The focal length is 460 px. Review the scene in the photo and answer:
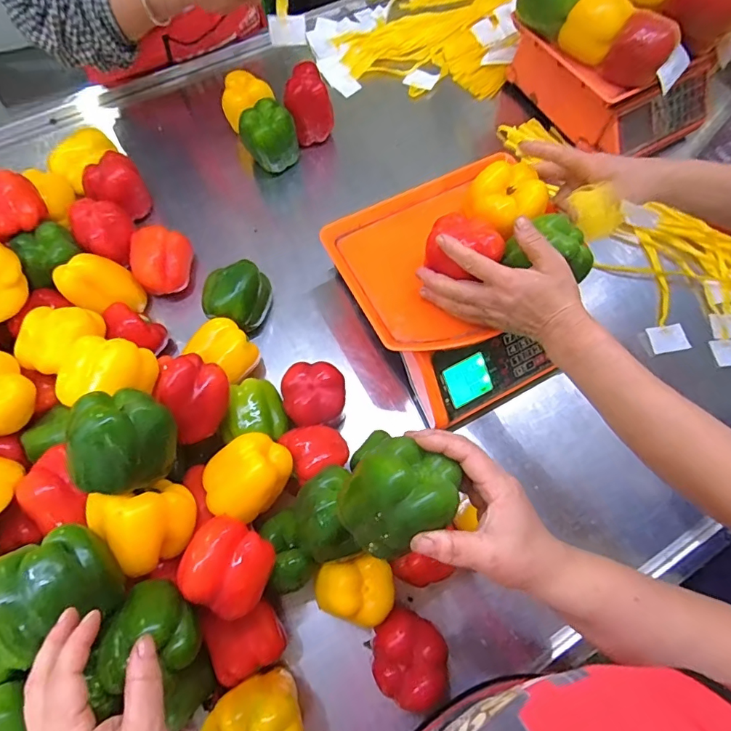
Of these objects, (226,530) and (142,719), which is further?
(226,530)

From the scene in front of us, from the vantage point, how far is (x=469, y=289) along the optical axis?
18.70 inches

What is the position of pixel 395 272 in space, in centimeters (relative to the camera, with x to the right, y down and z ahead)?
(3.7, -11.4, 55.8)

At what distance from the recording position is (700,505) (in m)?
0.40

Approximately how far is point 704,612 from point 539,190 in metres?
0.42

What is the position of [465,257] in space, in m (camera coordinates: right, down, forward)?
(0.100, -0.108, 0.457)

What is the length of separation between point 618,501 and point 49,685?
0.60 meters

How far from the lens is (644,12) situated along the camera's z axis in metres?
0.61

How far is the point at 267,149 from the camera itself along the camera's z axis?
2.264 feet

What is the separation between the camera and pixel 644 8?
63.1 cm

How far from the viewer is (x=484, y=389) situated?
58.1 centimetres

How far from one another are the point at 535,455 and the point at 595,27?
2.003 ft

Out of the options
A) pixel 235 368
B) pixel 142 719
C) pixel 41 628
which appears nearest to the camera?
pixel 142 719

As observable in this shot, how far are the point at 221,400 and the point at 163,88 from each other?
0.70 meters

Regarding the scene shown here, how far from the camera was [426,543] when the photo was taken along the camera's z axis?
31.6 cm

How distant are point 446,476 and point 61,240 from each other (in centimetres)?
57.8

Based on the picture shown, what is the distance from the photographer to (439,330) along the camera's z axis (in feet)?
1.72

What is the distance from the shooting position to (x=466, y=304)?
490 mm

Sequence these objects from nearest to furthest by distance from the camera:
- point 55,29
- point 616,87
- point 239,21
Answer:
point 55,29, point 616,87, point 239,21

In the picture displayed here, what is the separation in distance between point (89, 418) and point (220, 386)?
0.13 meters

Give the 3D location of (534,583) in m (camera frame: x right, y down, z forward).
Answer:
(0.121, 0.156, 0.325)

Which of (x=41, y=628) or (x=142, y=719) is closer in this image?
(x=142, y=719)

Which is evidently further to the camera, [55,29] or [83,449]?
[55,29]
